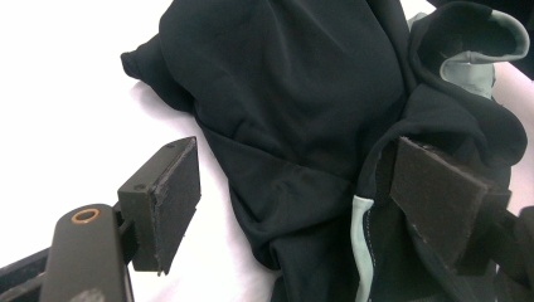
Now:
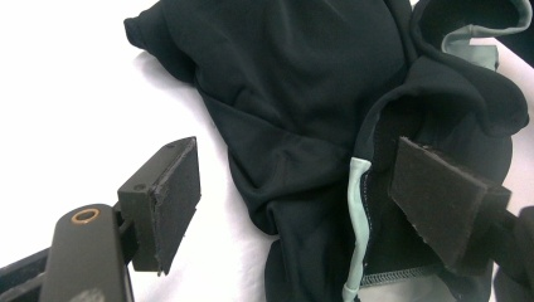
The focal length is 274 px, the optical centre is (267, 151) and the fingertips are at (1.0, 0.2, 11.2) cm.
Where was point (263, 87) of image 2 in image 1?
[263, 119]
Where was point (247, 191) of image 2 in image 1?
[250, 229]
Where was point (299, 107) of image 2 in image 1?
[299, 138]
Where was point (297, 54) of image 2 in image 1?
[297, 86]
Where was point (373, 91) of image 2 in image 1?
[374, 122]
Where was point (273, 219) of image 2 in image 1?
[276, 254]
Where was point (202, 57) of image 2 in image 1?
[200, 91]
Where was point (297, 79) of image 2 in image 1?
[297, 110]
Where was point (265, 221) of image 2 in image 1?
[268, 257]
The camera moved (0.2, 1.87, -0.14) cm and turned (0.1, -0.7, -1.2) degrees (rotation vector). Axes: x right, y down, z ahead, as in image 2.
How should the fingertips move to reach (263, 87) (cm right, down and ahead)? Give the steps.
In image 1: (263, 119)
Lens distortion: small
Without the rotation = (263, 119) rotated by (-0.1, 0.7, 1.2) degrees = (267, 119)
Disparity in y = 119 - 87 = 32 px
Pixels from centre = 119 - 151 = -32 px
Depth = (focal length * move down - pixels from centre * move ahead) / disparity = (274 * 1.87 - (-32) * (-0.14)) / 32 = (512.38 - 4.48) / 32 = 507.9 / 32 = 15.9 cm
Right of the camera = (x - centre x) * depth / focal length = (263 - 267) * 15.9 / 274 = -0.2 cm
Down from the camera = (y - centre y) * depth / focal length = (87 - 151) * 15.9 / 274 = -3.7 cm
Offset = (right, down, depth) - fingertips = (-0.2, -3.7, 15.9) - (1.0, 0.2, 11.2) = (-1.2, -3.9, 4.7) cm
Between the fingers? no
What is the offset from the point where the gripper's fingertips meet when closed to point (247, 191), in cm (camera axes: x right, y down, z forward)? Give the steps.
In image 1: (250, 229)
Lens distortion: small
Without the rotation = (250, 229) rotated by (-0.1, 0.7, 1.2) degrees = (252, 229)
Disparity in y = 229 - 191 = 38 px
Pixels from centre = 229 - 151 = 78 px
Depth = (focal length * move down - pixels from centre * move ahead) / disparity = (274 * 1.87 - 78 * (-0.14)) / 38 = (512.38 - (-10.92)) / 38 = 523.3 / 38 = 13.8 cm
Right of the camera = (x - centre x) * depth / focal length = (247 - 267) * 13.8 / 274 = -1.0 cm
Down from the camera = (y - centre y) * depth / focal length = (191 - 151) * 13.8 / 274 = 2.0 cm
Offset = (right, down, depth) - fingertips = (-1.0, 2.0, 13.8) - (1.0, 0.2, 11.2) = (-2.0, 1.8, 2.6) cm
Between the fingers? no
